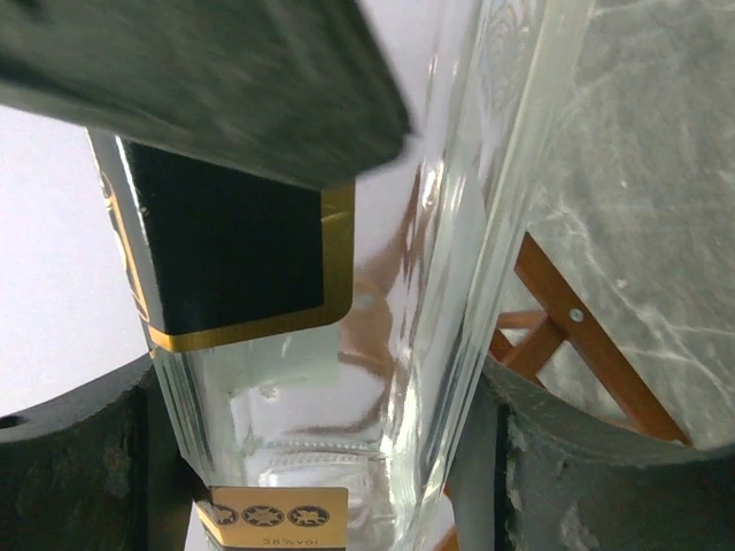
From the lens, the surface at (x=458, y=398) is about one hundred millimetres away.
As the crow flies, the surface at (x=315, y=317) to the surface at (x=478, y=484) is sixty-three millimetres.
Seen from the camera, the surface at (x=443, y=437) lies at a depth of one hundred five millimetres.
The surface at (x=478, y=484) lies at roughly one hundred thirteen millimetres from the camera.
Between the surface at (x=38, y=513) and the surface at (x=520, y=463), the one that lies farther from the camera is the surface at (x=520, y=463).
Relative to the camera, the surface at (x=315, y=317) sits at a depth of seventy-nine millimetres.
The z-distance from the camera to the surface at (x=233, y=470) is one hundred millimetres.
